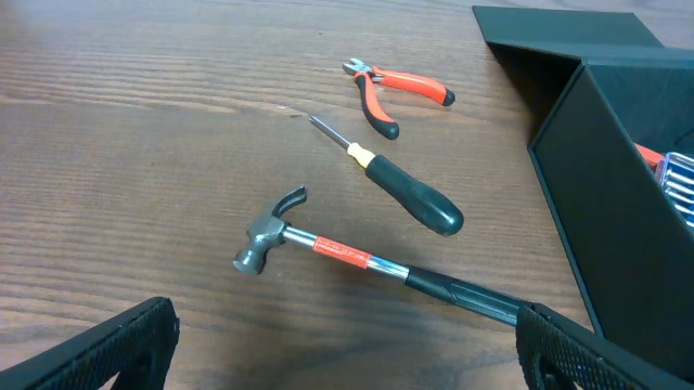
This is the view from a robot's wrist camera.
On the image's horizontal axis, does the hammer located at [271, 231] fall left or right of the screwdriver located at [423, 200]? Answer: left
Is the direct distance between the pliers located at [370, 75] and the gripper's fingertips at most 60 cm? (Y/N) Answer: Y
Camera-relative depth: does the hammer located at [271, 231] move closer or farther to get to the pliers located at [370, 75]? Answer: farther
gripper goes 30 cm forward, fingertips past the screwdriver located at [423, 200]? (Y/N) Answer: Y
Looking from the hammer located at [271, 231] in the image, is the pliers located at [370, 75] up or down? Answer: up
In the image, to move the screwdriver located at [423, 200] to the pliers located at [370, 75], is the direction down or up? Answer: up
